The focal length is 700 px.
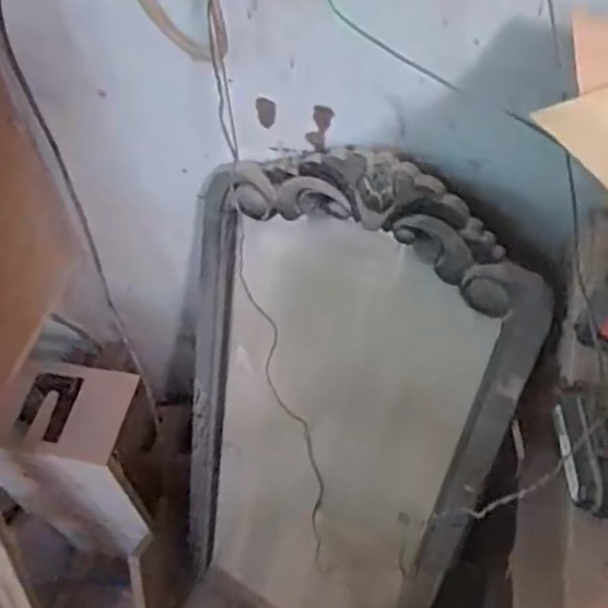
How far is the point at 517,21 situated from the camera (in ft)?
2.04

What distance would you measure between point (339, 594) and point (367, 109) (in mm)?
960

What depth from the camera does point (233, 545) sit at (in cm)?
131.9

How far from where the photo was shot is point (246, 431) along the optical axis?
1.25 meters

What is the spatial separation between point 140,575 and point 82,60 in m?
0.92

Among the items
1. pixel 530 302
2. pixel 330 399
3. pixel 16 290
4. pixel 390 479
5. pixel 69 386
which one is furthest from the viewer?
pixel 390 479

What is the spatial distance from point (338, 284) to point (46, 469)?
23.50 inches

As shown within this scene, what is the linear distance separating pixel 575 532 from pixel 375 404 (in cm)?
90.1

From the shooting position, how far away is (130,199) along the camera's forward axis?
1.01m

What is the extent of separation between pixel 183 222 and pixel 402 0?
550mm

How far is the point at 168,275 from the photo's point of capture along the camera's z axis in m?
1.14

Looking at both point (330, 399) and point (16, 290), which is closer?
point (16, 290)

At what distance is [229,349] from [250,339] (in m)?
0.04

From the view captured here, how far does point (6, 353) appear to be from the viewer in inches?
39.18

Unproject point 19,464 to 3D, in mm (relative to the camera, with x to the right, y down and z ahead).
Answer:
(-440, 246, 1091)

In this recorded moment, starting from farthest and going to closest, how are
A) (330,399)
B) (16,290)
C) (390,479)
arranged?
(390,479)
(330,399)
(16,290)

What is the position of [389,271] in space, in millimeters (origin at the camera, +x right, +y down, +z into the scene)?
(174, -67, 1434)

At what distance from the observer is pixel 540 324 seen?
2.483 feet

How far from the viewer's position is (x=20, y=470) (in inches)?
43.71

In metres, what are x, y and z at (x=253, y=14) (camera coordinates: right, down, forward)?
(-0.049, -0.282, 0.663)

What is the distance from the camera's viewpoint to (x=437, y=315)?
1.55 m

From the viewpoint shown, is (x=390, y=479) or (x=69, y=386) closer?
(x=69, y=386)
